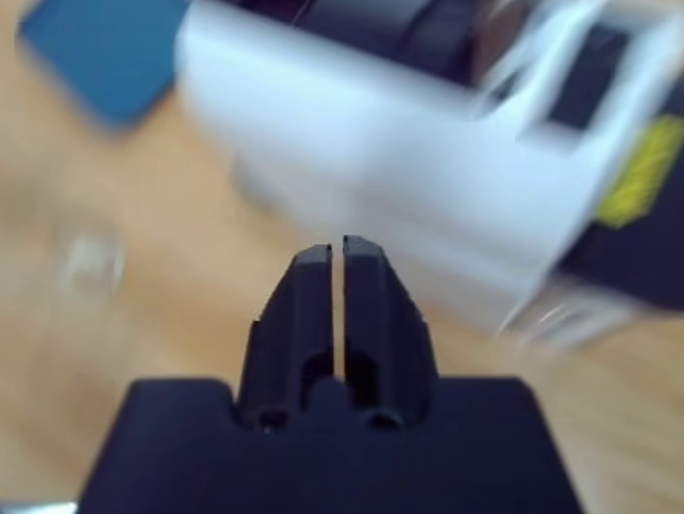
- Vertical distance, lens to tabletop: 0.370 m
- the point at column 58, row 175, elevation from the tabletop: 0.000 m
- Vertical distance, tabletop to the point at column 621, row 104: 0.217 m
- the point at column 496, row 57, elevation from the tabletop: 0.221 m
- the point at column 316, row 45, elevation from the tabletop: 0.215 m
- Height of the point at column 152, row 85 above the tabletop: 0.000 m
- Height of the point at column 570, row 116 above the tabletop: 0.216 m
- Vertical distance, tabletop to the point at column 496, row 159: 0.206 m
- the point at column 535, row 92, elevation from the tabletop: 0.218 m
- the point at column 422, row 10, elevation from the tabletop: 0.219 m
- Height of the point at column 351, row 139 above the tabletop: 0.196 m
